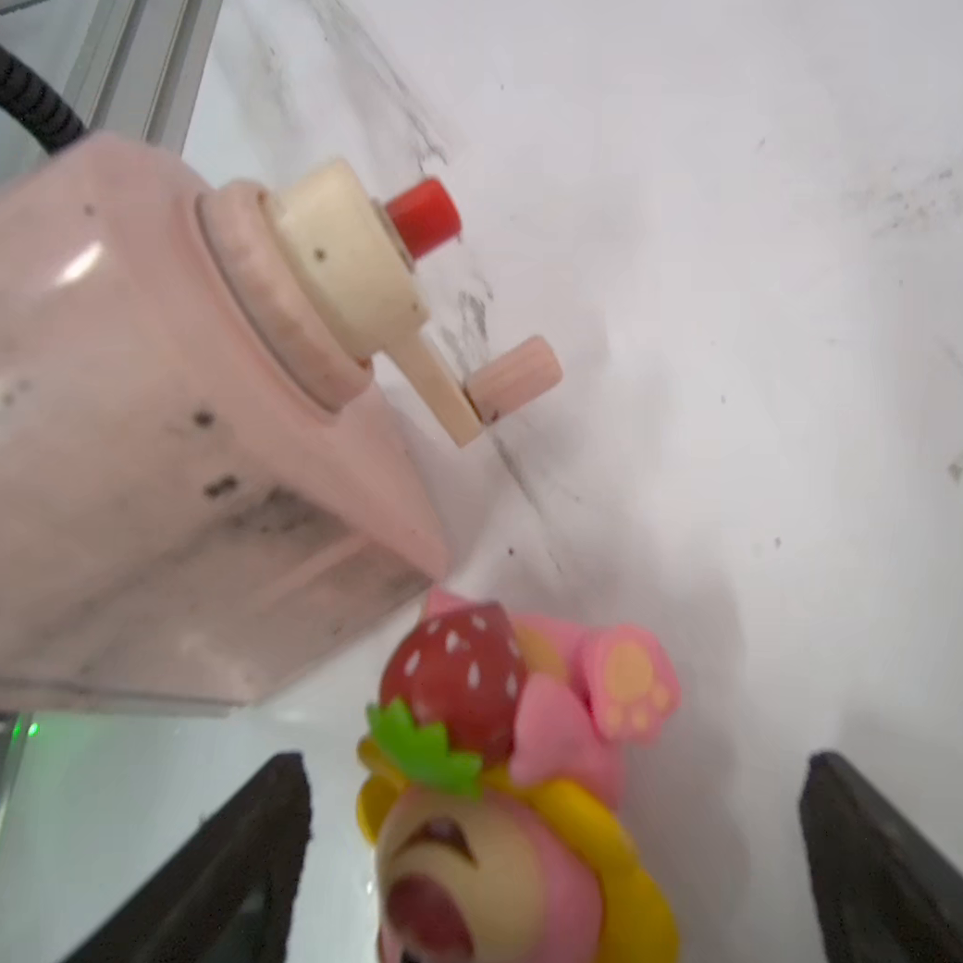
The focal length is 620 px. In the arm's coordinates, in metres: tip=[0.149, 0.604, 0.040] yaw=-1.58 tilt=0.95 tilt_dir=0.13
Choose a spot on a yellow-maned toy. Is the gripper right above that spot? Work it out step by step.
Yellow-maned toy: pixel (501, 867)
Spot straight below the gripper: (542, 786)
Error right in the picture: about -0.003 m
Error up in the picture: about -0.008 m
Picture right, in the arm's axes = (cos(yaw), sin(yaw)) = (cos(-1.58), sin(-1.58)) = (-0.009, -1.000)
Picture up, in the arm's axes = (-sin(yaw), cos(yaw)) = (1.000, -0.009)
Move = error right * picture right + error up * picture up = -0.003 * (-0.009, -1.000) + (-0.008) * (1.000, -0.009) = (-0.008, 0.003) m
Goal = tip + move = (0.149, 0.604) + (-0.008, 0.003) = (0.141, 0.607) m
Length of the move = sqrt((-0.008)^2 + 0.003^2) = 0.009 m
Lined up (within 0.02 m)? 0.009 < 0.02, so yes
